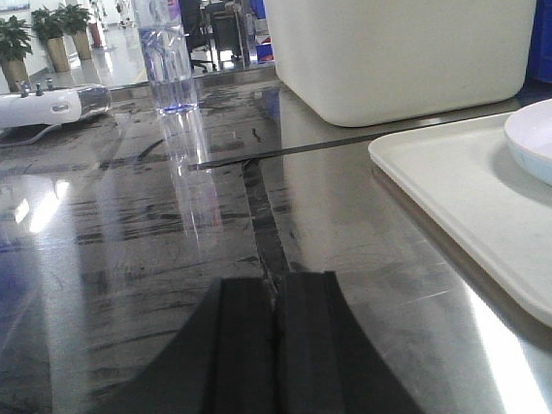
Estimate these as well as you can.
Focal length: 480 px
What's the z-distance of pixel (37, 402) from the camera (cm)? Approximately 21.3cm
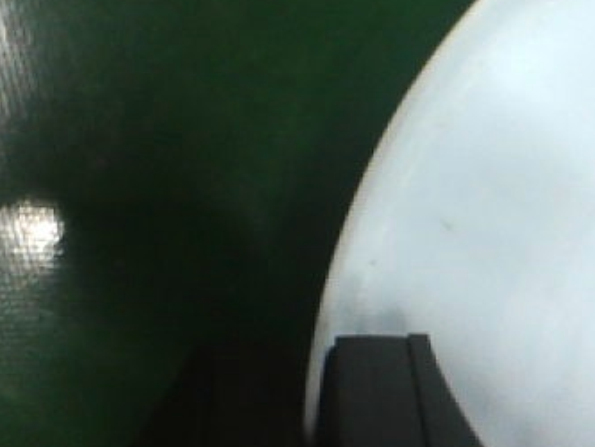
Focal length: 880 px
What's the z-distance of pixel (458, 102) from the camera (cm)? Approximately 14.2cm
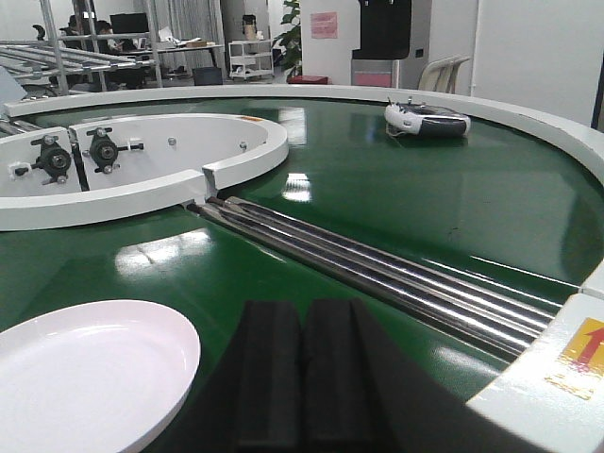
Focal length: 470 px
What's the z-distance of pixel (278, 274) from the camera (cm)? Approximately 47.9cm
